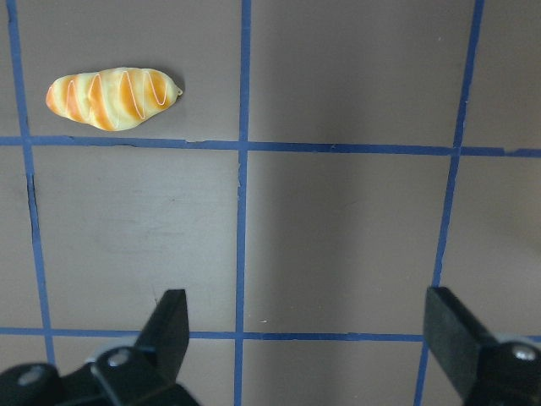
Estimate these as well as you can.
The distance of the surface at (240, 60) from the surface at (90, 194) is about 228 mm.
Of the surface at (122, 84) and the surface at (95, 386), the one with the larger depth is the surface at (122, 84).
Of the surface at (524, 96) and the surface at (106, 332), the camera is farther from the surface at (106, 332).
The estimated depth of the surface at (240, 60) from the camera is 419 mm.
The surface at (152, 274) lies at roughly 480 mm from the camera.
